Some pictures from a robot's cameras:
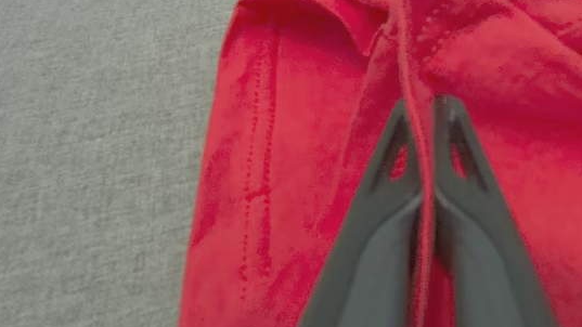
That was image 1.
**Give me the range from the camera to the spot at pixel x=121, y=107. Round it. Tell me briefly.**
18 cm.

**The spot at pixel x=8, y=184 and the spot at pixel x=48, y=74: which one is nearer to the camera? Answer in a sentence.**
The spot at pixel x=8, y=184 is closer.

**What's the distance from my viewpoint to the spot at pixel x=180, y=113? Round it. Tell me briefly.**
About 17 cm.

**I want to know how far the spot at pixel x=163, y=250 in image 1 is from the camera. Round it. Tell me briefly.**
Approximately 15 cm.

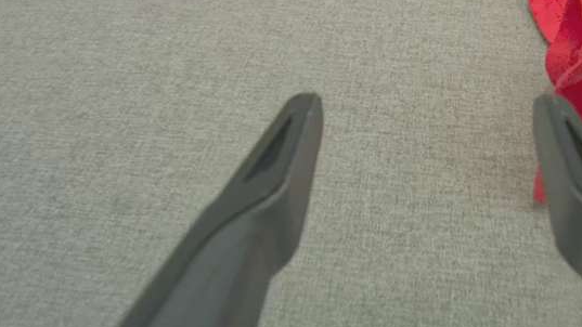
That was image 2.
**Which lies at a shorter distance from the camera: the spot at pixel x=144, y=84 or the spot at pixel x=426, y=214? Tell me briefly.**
Going with the spot at pixel x=426, y=214.

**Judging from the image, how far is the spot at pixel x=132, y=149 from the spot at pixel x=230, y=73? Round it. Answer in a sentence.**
That's roughly 5 cm.

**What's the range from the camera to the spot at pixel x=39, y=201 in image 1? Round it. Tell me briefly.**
Approximately 16 cm.

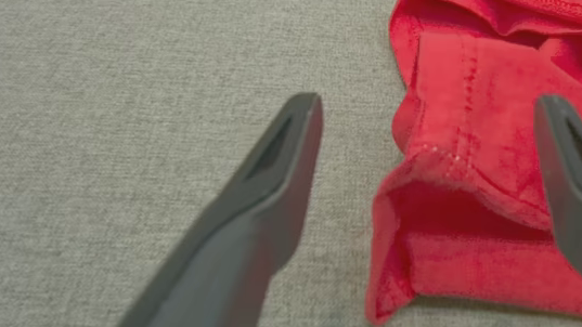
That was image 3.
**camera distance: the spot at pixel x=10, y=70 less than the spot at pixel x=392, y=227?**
no

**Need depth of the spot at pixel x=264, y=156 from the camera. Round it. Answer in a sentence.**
I'd estimate 9 cm.

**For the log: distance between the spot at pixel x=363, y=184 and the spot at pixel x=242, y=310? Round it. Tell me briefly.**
About 11 cm.

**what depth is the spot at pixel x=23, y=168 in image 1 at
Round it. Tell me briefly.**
Estimated at 17 cm.

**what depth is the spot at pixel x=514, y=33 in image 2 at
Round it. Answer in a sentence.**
The spot at pixel x=514, y=33 in image 2 sits about 24 cm away.

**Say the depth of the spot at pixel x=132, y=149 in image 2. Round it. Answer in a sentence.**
It's about 22 cm away.

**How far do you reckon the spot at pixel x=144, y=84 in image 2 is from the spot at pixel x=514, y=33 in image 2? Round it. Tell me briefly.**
Looks like 17 cm.

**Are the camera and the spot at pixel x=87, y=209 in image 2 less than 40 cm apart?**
yes

